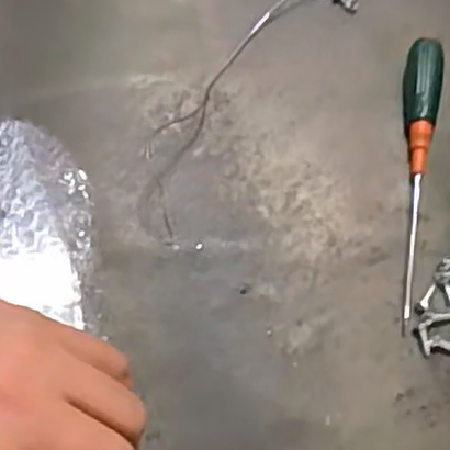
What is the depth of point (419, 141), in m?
0.33
